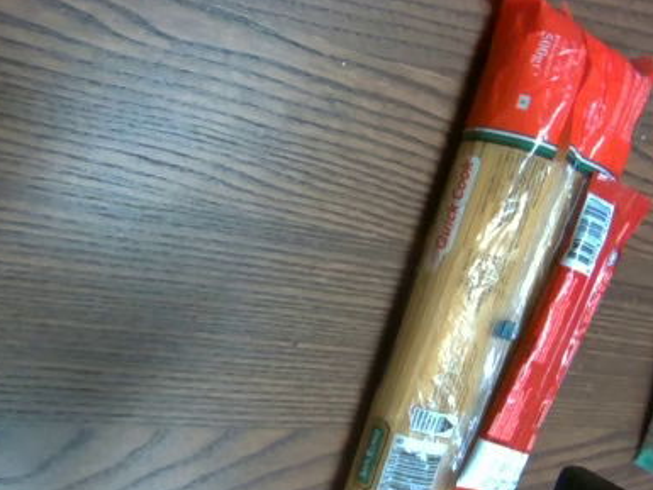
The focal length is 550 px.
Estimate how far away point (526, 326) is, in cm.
24.3
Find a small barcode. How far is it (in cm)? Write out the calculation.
Position in the image: (592, 229)
Edges: (576, 269), (603, 201)
Apparent span = √((603 - 576)² + (269 - 201)²) = 73 px
Real span ≈ 3.1 cm
Depth = focal length × real span / apparent span = 550 × 3.1 / 73 = 23.4 cm
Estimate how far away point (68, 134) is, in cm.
19.1
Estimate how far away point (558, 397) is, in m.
0.31
